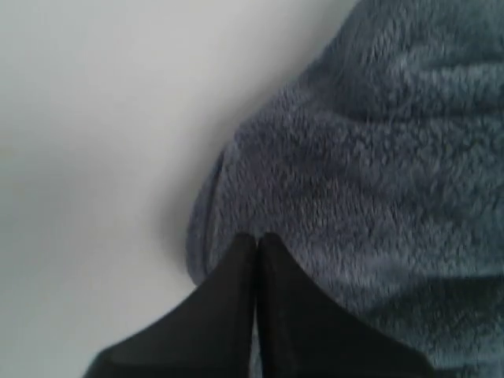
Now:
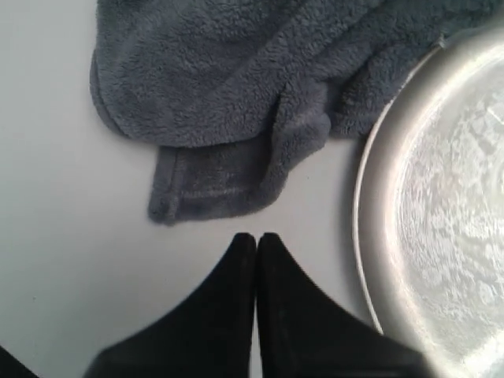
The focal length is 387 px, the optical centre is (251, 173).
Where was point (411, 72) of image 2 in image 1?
out of view
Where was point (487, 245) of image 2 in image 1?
out of view
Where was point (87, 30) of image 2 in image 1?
[179, 115]
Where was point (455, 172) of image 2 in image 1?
out of view
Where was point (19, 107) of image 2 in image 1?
[49, 177]
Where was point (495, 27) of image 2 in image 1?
out of view
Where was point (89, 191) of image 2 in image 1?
[122, 333]
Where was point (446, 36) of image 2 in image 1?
out of view
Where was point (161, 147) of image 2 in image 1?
hidden
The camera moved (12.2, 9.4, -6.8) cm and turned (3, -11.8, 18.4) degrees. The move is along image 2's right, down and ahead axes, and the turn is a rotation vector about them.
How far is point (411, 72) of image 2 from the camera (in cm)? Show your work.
Match in image 1: out of view, so can't triangulate
Depth by eye ≈ 21.8 cm
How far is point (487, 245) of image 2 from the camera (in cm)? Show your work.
Match in image 1: out of view, so can't triangulate
Depth by eye ≈ 21.1 cm
